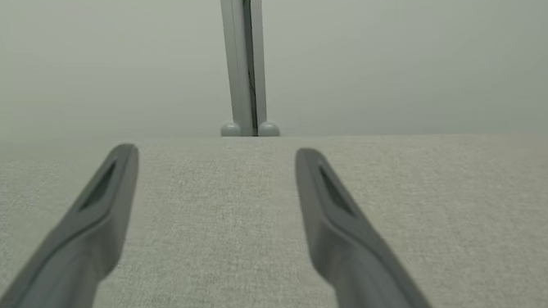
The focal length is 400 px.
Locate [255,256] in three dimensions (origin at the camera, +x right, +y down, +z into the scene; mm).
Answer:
(-14, 69, 276)

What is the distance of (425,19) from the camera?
63.4cm

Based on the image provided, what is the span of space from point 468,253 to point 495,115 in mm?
503

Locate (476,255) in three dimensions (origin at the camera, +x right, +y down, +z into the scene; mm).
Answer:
(130, 65, 280)

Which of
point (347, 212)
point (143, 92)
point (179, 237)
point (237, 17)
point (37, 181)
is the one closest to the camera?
point (347, 212)

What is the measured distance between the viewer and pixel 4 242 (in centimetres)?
29.1

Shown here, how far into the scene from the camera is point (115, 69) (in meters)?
0.71

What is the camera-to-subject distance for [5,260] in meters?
0.28

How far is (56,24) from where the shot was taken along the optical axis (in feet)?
2.19

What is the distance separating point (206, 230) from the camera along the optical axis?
0.984ft

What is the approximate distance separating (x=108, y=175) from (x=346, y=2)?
60.7 centimetres

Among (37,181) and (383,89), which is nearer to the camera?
(37,181)

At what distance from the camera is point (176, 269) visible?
0.873 ft

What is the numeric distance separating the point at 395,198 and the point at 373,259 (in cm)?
27.0

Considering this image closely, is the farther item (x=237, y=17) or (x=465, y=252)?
(x=237, y=17)

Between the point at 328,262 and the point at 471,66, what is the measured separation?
26.50 inches

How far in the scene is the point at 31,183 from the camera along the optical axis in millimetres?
368

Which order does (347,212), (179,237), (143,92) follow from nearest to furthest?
(347,212)
(179,237)
(143,92)

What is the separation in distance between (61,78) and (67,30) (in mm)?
98

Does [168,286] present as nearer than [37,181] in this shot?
Yes

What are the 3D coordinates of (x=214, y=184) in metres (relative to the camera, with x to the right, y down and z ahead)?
(-0.054, 0.027, 0.357)

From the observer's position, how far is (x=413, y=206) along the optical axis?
12.76 inches

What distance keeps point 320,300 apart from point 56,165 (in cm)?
31.3
